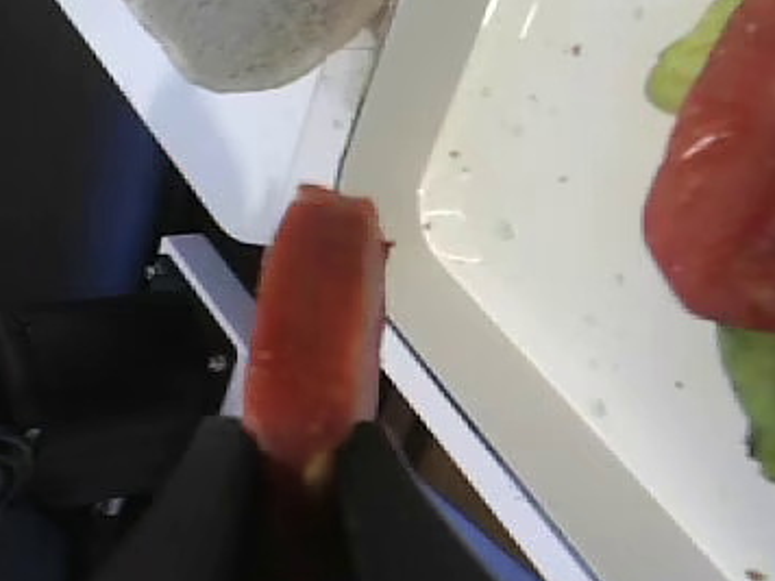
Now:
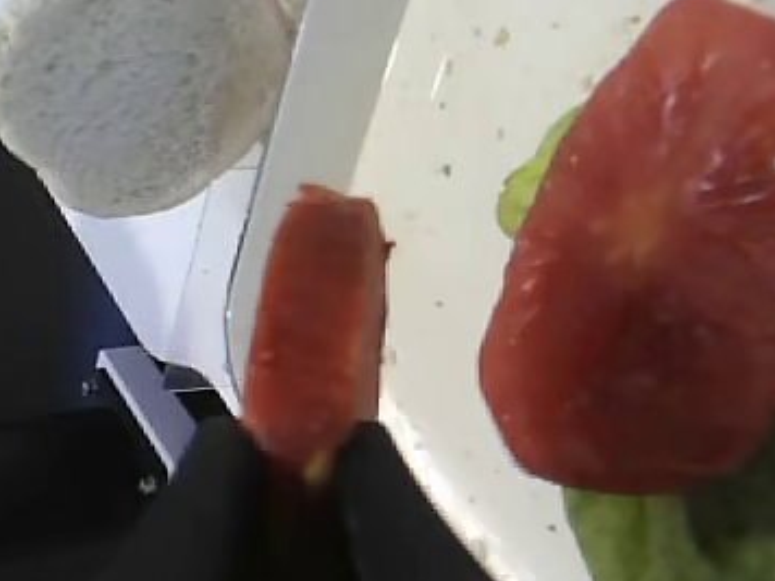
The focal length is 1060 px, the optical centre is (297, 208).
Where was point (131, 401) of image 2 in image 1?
[197, 285]
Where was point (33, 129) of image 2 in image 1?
[161, 2]
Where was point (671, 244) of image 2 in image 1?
out of view
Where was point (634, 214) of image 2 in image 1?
out of view
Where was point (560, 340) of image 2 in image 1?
[735, 197]
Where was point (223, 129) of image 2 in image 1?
[336, 11]
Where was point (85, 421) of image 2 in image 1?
[148, 303]
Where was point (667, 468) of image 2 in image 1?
out of view
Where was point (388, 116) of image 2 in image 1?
out of view
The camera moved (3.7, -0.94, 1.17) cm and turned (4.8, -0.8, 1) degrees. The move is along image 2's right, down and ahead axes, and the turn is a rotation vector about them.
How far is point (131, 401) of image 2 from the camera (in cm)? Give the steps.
Same point in image 1: (197, 285)
Lens distortion: small
Corrected for the turn = (197, 285) rotated by (-4.8, 0.8, -1) degrees = (213, 377)
Disparity in x = 213 - 131 = 82 px
Pixels from centre = 213 - 297 = -84 px
Depth = (focal length * move right - pixels from centre * move ahead) / disparity = (1060 * 3.7 - (-84) * 1.17) / 82 = (3922 - (-98.28)) / 82 = 4020.28 / 82 = 49.0 cm
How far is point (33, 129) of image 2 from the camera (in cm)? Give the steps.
Same point in image 1: (161, 2)
Lens distortion: small
Corrected for the turn = (161, 2) rotated by (-4.8, 0.8, -1) degrees = (175, 95)
Disparity in x = 175 - 33 = 142 px
Pixels from centre = 175 - 297 = -122 px
Depth = (focal length * move right - pixels from centre * move ahead) / disparity = (1060 * 3.7 - (-122) * 1.17) / 142 = (3922 - (-142.74)) / 142 = 4064.74 / 142 = 28.6 cm
